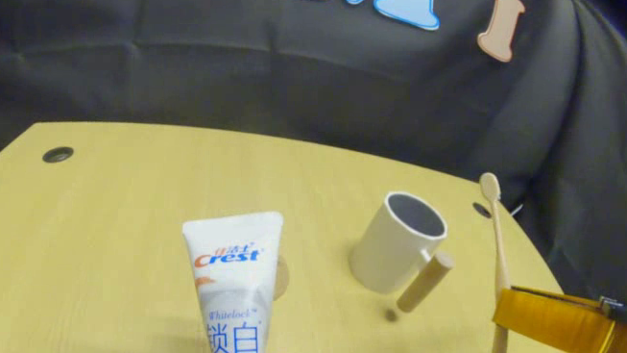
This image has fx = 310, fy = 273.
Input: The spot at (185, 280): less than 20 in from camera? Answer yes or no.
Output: yes
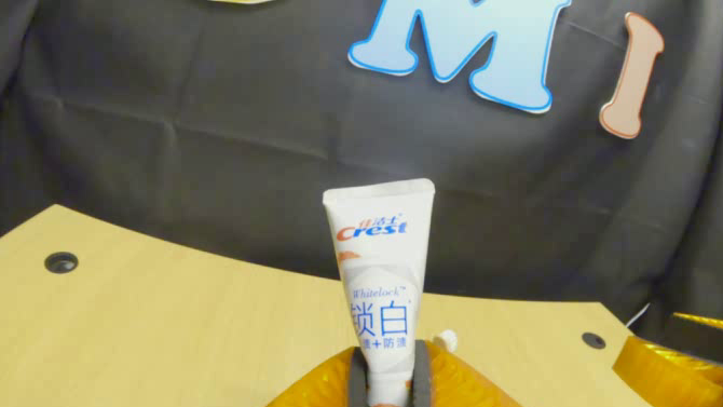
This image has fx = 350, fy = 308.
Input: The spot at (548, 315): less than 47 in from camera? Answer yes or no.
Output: yes
